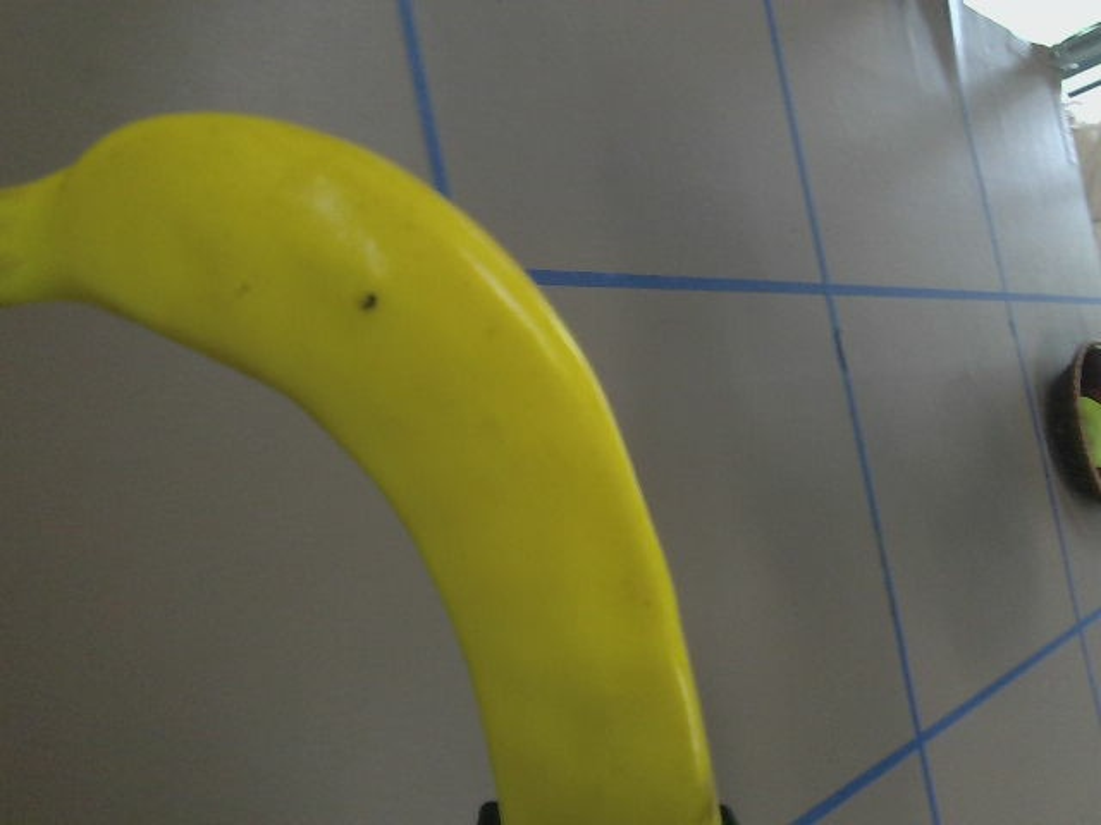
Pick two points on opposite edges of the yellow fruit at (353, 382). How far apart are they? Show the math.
Physical size ≈ 13.3 cm
Edge pixels: (112, 134), (706, 744)
Size in the image = √((706 − 112)² + (744 − 134)²) = 851 px
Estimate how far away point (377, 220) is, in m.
0.11
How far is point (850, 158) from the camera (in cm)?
77.8
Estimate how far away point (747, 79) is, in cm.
68.8
